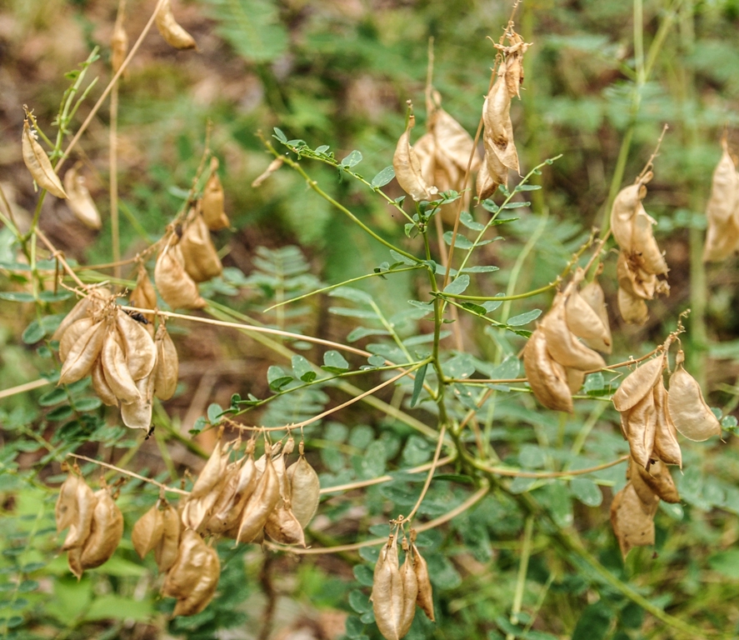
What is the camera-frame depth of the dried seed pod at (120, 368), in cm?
64.8
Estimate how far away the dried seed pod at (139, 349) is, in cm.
65.0
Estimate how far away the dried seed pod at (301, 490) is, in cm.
65.3
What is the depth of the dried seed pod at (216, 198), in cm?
72.0
